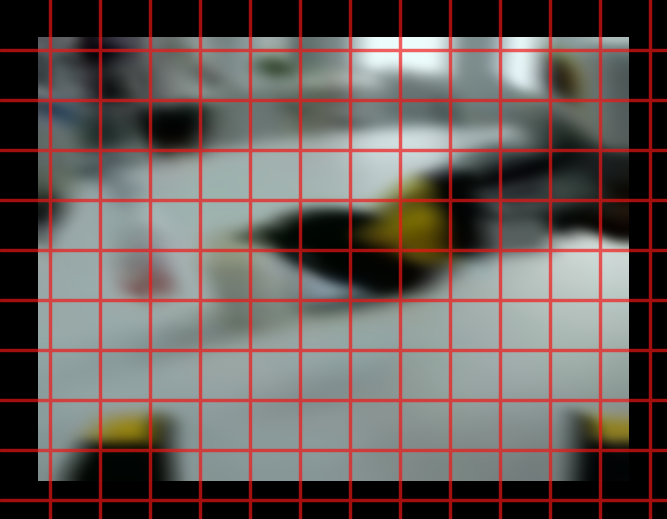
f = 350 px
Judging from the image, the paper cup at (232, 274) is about 9.0 centimeters long.
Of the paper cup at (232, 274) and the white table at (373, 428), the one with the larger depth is the paper cup.
